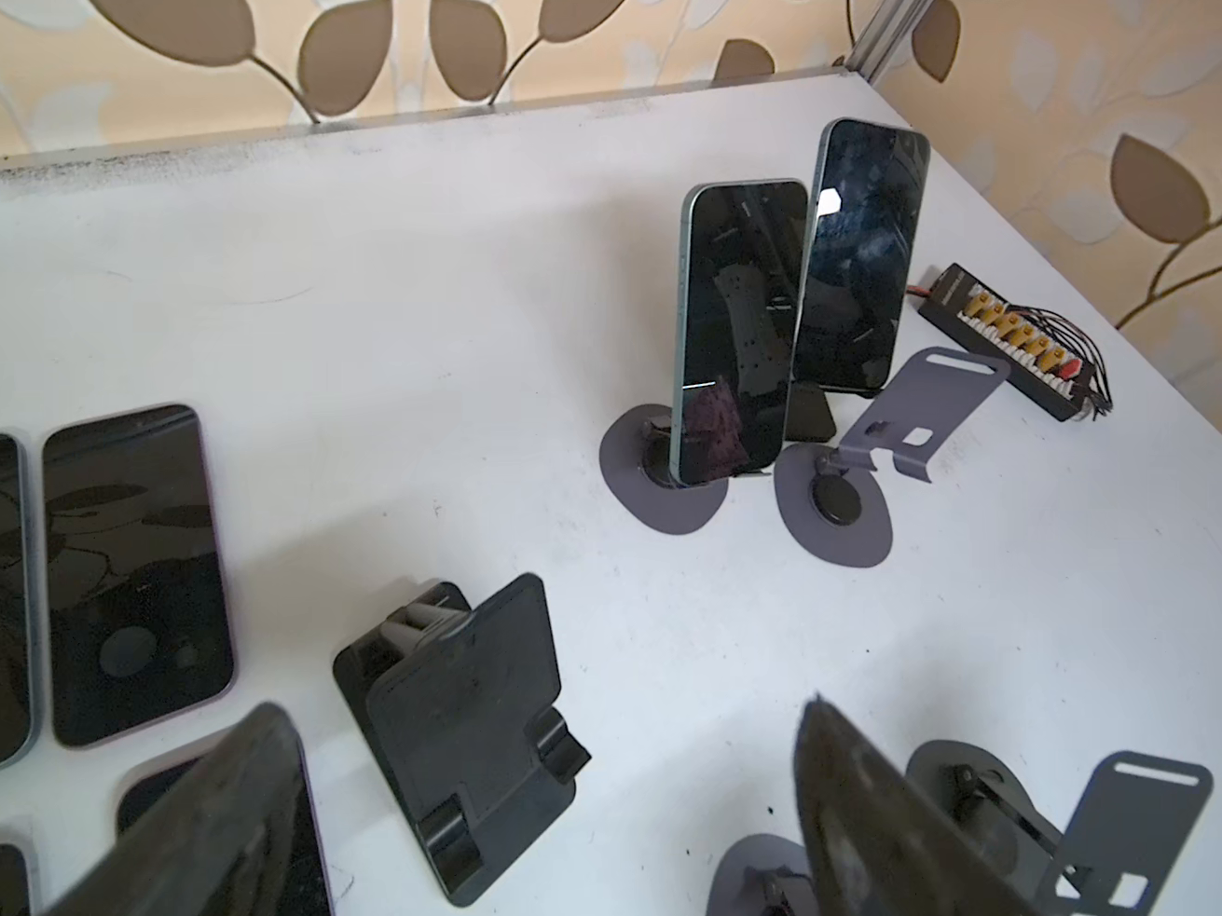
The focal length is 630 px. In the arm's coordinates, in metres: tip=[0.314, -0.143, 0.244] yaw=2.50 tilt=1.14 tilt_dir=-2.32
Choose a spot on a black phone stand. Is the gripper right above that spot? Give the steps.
Black phone stand: pixel (448, 680)
Going straight down, the gripper lands at: (440, 830)
Error right in the image ≈ -0.006 m
Error up in the image ≈ 0.035 m
Image right, in the arm's axes = (cos(yaw), sin(yaw)) = (cos(2.50), sin(2.50)) = (-0.801, 0.598)
Image up, in the arm's axes = (-sin(yaw), cos(yaw)) = (-0.598, -0.801)
Move = error right × image right + error up × image up = -0.006 × (-0.801, 0.598) + 0.035 × (-0.598, -0.801) = (-0.016, -0.032) m
Goal = tip + move = (0.314, -0.143) + (-0.016, -0.032) = (0.298, -0.175) m
Length of the move = √((-0.016)² + (-0.032)²) = 0.036 m
Lined up (within 0.02 m)? 0.036 ≥ 0.02, so no
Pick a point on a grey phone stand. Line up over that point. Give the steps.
Grey phone stand: pixel (665, 506)
Going straight down, the gripper lands at: (440, 830)
Error right in the image ≈ 0.125 m
Error up in the image ≈ 0.160 m
Image right, in the arm's axes = (cos(yaw), sin(yaw)) = (cos(2.50), sin(2.50)) = (-0.801, 0.598)
Image up, in the arm's axes = (-sin(yaw), cos(yaw)) = (-0.598, -0.801)
Move = error right × image right + error up × image up = 0.125 × (-0.801, 0.598) + 0.160 × (-0.598, -0.801) = (-0.196, -0.053) m
Goal = tip + move = (0.314, -0.143) + (-0.196, -0.053) = (0.118, -0.196) m
Length of the move = √((-0.196)² + (-0.053)²) = 0.203 m
Lined up to begin with (within 0.02 m)? 0.203 ≥ 0.02, so no
